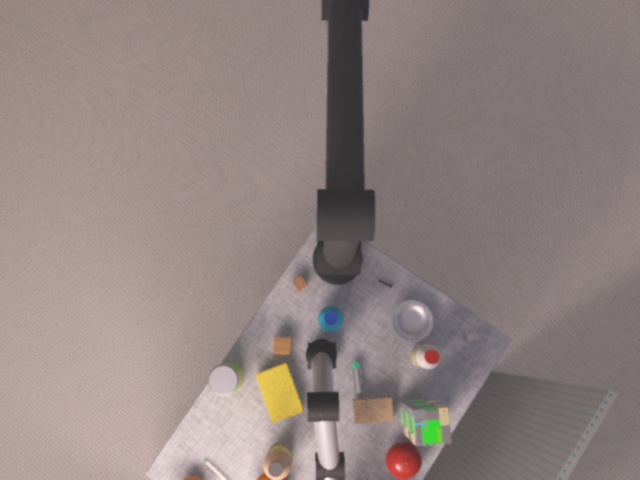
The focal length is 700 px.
Question: Estimate how far from the lens the point at (500, 258) is. Report lengths in m. A rough figure will do. Return JSON.
Answer: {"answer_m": 2.5}

Question: From the camera's viewpoint, is the bottle at (426, 356) closer in than the point at (113, 342)? Return JSON.
Answer: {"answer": true}

Question: Tell me how far into the scene the point at (214, 358) sits, measured from the camera. Report lengths in m. A rough figure will do. Return JSON.
Answer: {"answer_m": 2.5}

Question: Find the distance between the sponge at (279, 392) and the camera. Report lengths in m. A rough figure will do. Return JSON.
Answer: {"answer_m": 1.5}

Question: Compute the depth of the block at (282, 345) in camera coordinates. Report lengths in m. A rough figure will do. Return JSON.
Answer: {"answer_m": 1.6}

